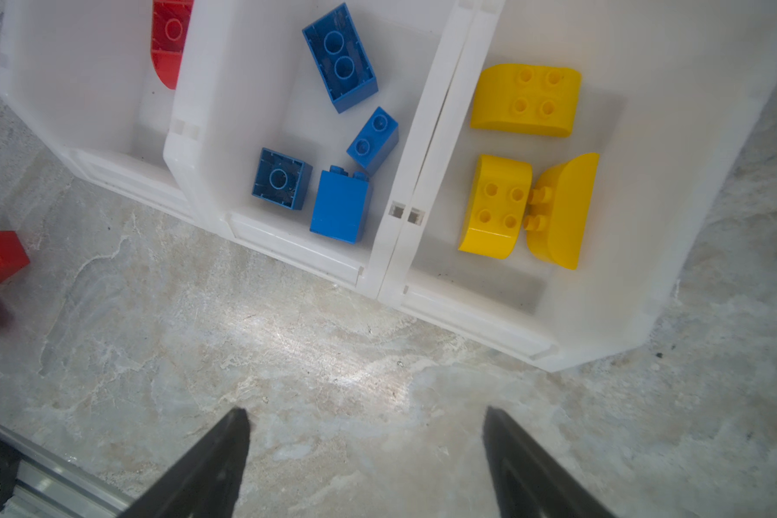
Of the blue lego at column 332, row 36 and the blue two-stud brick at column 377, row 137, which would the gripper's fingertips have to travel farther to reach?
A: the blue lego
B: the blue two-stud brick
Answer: A
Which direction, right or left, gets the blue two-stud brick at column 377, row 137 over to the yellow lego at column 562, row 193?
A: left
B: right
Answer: B
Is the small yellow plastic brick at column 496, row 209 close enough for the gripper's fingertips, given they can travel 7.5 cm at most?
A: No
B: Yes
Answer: A
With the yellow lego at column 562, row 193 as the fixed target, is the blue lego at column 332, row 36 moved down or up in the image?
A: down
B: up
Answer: A
